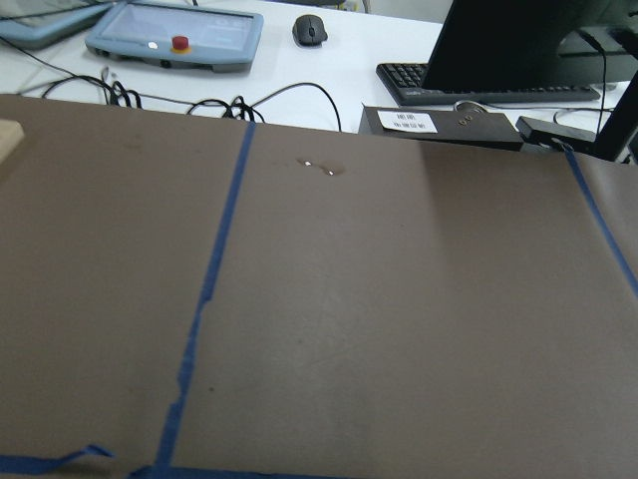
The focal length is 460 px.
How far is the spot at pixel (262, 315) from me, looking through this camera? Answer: It's about 14.7 inches away.
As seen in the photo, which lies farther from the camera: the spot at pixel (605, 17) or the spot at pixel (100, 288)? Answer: The more distant is the spot at pixel (605, 17).
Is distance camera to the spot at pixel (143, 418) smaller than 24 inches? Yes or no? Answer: yes
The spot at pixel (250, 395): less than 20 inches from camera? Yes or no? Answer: yes
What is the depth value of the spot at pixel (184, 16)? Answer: Somewhere near 36.0 inches.
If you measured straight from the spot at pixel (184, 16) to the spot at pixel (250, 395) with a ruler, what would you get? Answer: 32.9 inches
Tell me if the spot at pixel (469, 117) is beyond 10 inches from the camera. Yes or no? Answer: yes
